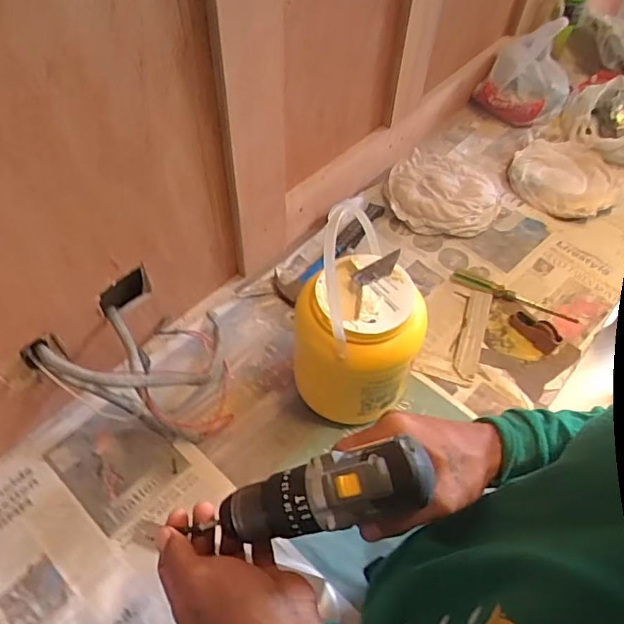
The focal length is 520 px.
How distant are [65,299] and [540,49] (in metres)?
0.925

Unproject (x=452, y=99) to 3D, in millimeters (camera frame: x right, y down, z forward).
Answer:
(276, -416, 1019)

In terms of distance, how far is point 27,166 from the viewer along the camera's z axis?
0.494 meters

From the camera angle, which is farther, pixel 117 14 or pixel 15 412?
pixel 15 412

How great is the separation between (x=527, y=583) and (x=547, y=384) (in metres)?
0.553

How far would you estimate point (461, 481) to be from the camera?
14.96 inches

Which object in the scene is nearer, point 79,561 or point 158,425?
point 79,561

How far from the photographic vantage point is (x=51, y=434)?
0.705 meters

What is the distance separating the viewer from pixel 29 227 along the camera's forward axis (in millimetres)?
533

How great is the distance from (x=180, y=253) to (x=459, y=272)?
435 millimetres

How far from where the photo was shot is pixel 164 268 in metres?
0.739

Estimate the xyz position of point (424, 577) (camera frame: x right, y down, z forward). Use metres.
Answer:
(0.078, 0.184, 0.357)

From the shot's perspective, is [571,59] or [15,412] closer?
[15,412]

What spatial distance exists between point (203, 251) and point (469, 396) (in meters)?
0.446

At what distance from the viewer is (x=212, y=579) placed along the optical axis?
1.151ft

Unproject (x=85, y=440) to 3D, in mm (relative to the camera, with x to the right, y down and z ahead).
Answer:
(-308, 175, 701)

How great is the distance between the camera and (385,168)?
3.263 feet

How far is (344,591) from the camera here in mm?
596

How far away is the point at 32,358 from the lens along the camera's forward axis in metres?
0.639

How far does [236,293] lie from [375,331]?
0.348 metres

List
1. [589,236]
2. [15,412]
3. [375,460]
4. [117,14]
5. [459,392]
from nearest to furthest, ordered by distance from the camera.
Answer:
[375,460]
[117,14]
[15,412]
[459,392]
[589,236]

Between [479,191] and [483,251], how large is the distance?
4.16 inches

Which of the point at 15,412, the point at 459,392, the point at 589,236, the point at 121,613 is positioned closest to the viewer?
the point at 121,613
